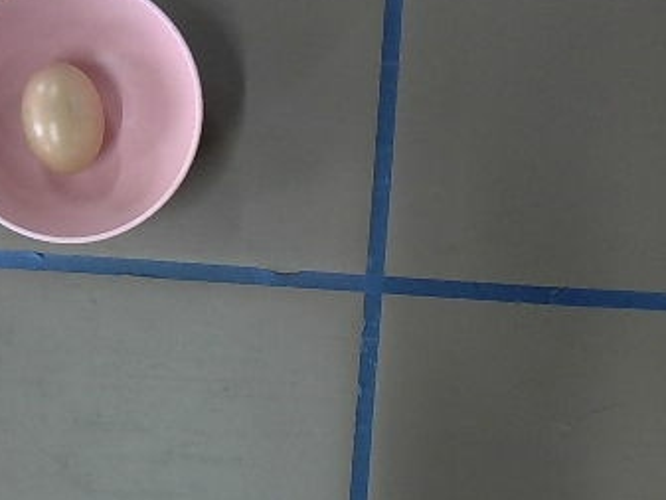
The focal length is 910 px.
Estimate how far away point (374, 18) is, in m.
0.504
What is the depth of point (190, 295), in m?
0.517
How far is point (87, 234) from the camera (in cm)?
46.8
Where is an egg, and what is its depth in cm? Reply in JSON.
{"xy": [62, 107], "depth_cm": 48.0}
